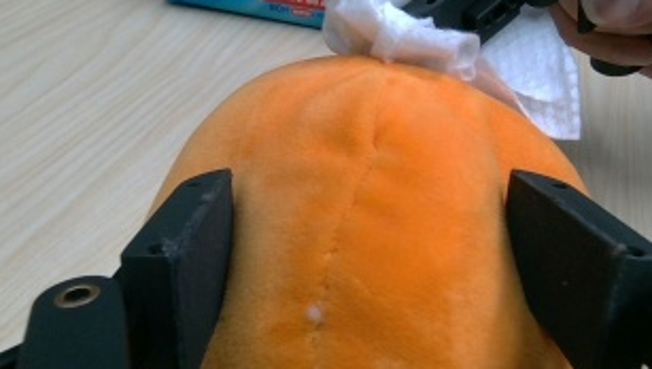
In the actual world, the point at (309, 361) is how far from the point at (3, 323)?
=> 0.138 m.
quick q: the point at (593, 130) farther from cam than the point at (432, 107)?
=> Yep.
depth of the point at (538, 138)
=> 0.106 m.
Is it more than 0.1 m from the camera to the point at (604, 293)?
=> Nope.
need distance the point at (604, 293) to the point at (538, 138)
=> 0.047 m.
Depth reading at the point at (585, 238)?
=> 0.072 m.
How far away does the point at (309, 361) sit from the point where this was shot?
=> 0.075 m.
